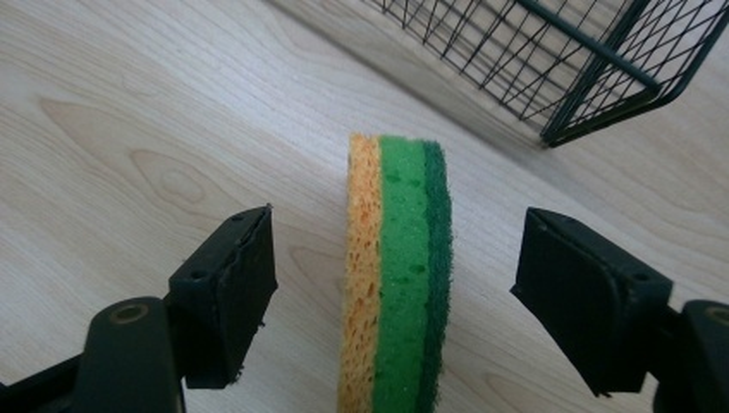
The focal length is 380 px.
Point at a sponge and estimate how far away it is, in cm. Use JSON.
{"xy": [398, 226], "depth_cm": 9.4}
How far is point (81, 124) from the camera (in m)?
0.196
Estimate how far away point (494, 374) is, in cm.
18.9
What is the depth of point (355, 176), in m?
0.098
